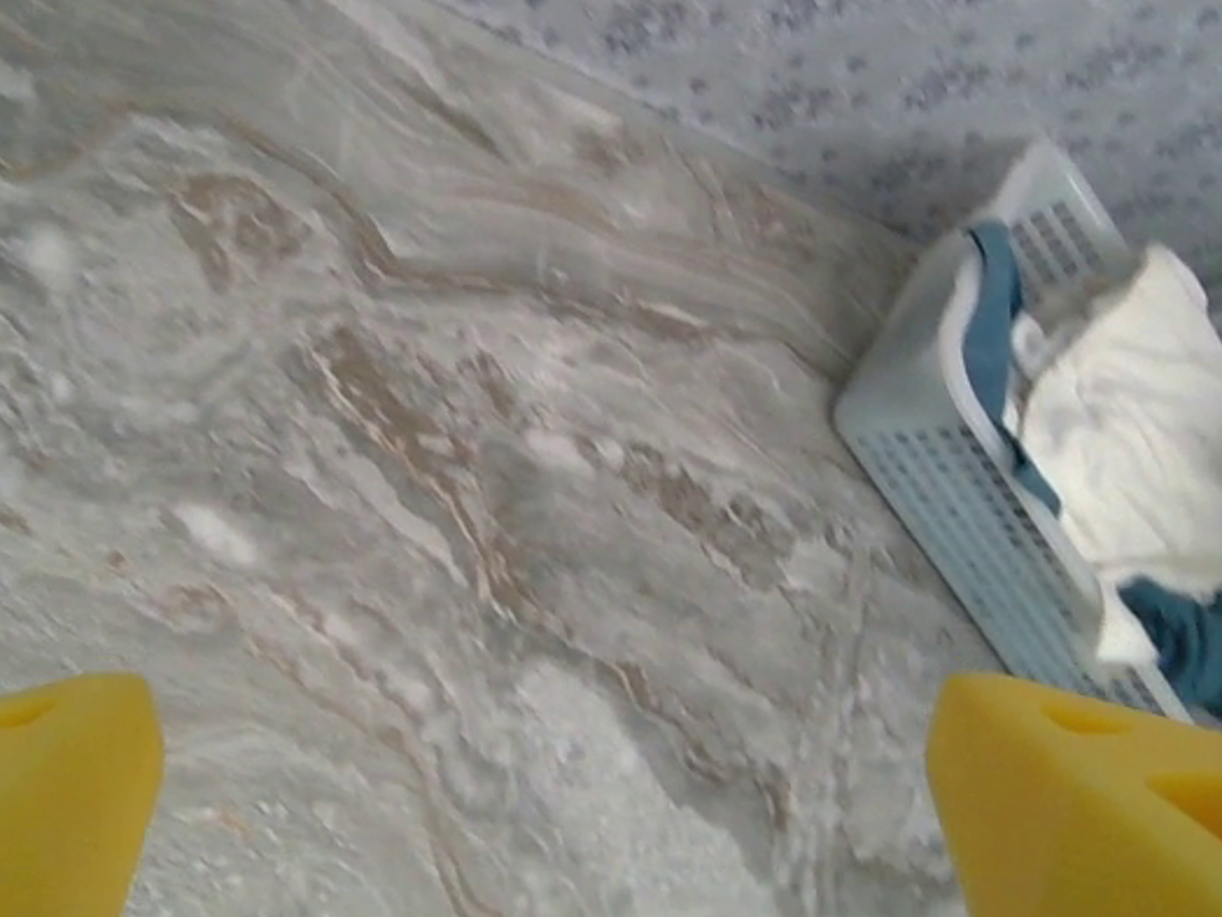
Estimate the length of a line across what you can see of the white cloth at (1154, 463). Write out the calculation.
Real span ≈ 18.5 cm
Endpoints: (1095, 301), (1204, 599)
Apparent span = sqrt((1204 - 1095)^2 + (599 - 301)^2) = 317 px
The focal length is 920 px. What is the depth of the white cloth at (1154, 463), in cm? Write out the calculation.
Distance from the camera = focal length * real span / apparent span = 920 * 18.5 / 317 = 53.7 cm
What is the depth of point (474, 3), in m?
0.460
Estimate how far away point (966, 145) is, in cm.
57.5
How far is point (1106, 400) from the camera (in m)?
0.519
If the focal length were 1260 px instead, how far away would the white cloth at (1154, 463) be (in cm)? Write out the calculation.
Distance from the camera = focal length * real span / apparent span = 1260 * 18.5 / 317 = 73.5 cm
